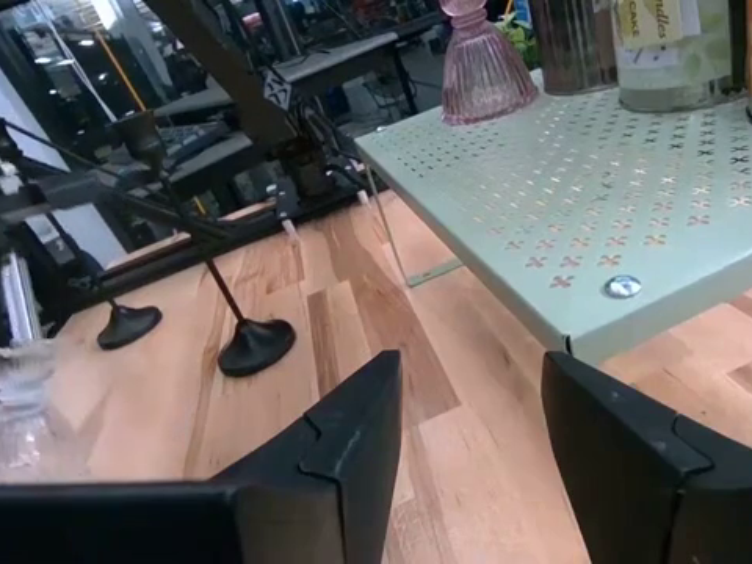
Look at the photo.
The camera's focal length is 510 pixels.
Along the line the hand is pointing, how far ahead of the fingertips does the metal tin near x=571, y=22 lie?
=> 0.240 m
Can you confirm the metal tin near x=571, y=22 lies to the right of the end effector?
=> Yes
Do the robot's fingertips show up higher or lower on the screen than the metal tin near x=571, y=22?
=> Lower
